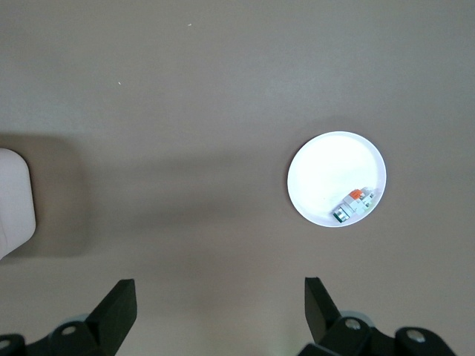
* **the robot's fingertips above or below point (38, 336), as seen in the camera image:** above
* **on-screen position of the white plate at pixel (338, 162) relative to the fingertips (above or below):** above
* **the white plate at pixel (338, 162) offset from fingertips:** 0.204 metres to the right, 0.046 metres up and 0.387 metres forward
